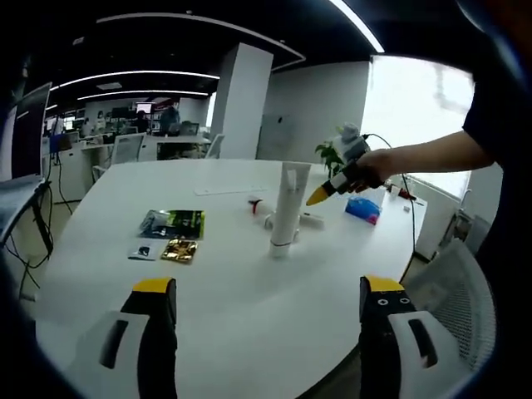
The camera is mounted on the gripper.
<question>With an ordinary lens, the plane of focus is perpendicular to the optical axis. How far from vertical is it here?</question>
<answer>22°.</answer>
